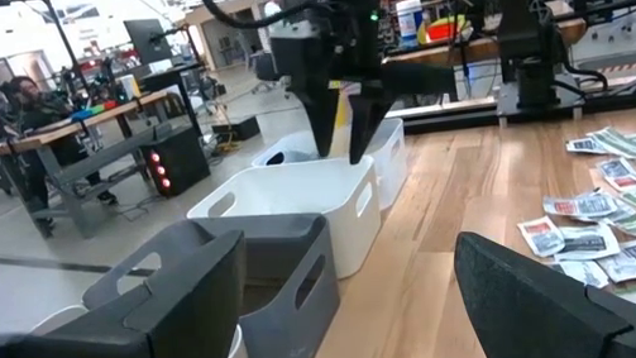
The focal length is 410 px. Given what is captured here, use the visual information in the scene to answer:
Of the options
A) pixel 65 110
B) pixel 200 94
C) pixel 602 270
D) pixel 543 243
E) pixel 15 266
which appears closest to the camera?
pixel 602 270

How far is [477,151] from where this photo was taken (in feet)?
2.042

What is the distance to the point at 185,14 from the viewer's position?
537.2 centimetres

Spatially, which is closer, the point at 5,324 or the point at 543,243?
the point at 543,243

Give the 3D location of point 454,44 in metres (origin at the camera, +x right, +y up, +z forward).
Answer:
(0.569, 0.558, 1.701)

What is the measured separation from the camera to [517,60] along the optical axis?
2.147 feet

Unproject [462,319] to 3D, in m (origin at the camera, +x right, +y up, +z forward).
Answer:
(0.115, -0.112, 0.323)

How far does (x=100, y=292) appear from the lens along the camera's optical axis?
36.4cm

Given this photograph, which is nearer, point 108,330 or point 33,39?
point 108,330

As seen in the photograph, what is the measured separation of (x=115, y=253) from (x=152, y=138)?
1.162 metres

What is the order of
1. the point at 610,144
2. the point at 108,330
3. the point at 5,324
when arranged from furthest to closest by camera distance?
the point at 5,324
the point at 610,144
the point at 108,330

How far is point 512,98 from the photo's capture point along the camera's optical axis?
73.3cm

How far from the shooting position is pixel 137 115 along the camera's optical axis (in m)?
3.553

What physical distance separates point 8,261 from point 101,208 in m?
0.822

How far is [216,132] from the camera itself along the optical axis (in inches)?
181.60

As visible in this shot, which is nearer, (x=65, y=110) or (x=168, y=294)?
(x=168, y=294)

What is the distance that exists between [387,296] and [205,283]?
0.321 m

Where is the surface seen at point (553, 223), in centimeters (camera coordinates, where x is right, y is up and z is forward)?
(23.4, -4.4, 40.2)

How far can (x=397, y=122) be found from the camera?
0.575m

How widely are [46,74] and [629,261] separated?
4.553 meters

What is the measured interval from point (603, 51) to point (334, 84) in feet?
14.922

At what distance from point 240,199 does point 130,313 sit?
489 mm

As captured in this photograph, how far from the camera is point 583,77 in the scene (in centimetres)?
70.8
